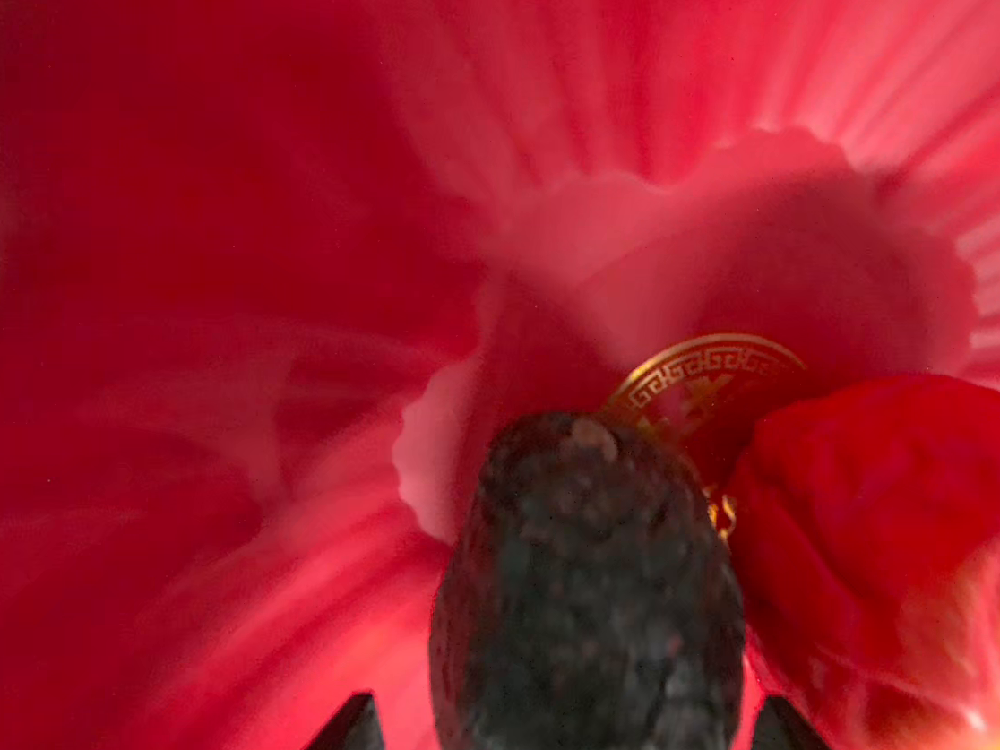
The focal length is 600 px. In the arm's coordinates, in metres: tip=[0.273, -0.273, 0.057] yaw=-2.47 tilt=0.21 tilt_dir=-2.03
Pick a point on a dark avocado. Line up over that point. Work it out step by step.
Dark avocado: at (584, 643)
Going straight down, the gripper lands at: (567, 713)
Error right in the picture ≈ 0.003 m
Error up in the picture ≈ 0.015 m
Picture right, in the arm's axes = (cos(yaw), sin(yaw)) = (cos(-2.47), sin(-2.47)) = (-0.783, -0.622)
Picture up, in the arm's axes = (-sin(yaw), cos(yaw)) = (0.622, -0.783)
Move = error right × picture right + error up × picture up = 0.003 × (-0.783, -0.622) + 0.015 × (0.622, -0.783) = (0.007, -0.014) m
New position = tip + move = (0.273, -0.273) + (0.007, -0.014) = (0.280, -0.287) m
Distance to move = √(0.007² + (-0.014)²) = 0.016 m
Already lined up (within 0.02 m)? 0.016 < 0.02, so yes
